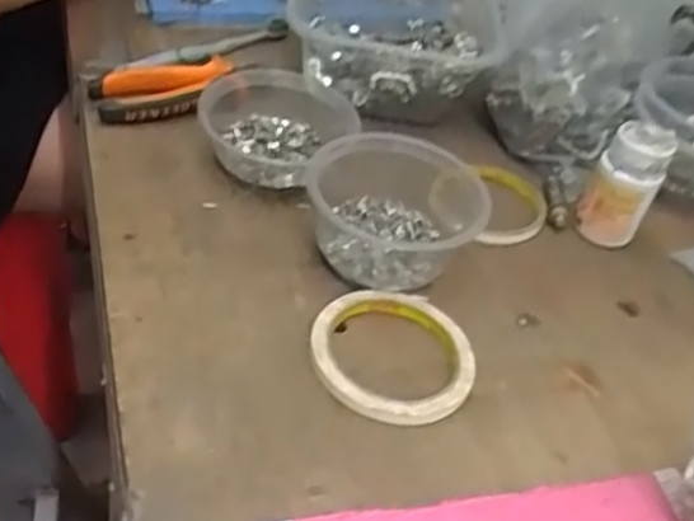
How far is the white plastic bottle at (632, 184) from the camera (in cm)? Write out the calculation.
Endpoints: (655, 124), (592, 243)
Actual span ≈ 9.5 cm
Span in pixels = √((655 − 592)² + (243 − 124)²) = 135 px
Focal length ≈ 870 px
Depth = focal length × actual span / span in pixels = 870 × 9.5 / 135 = 61.2 cm
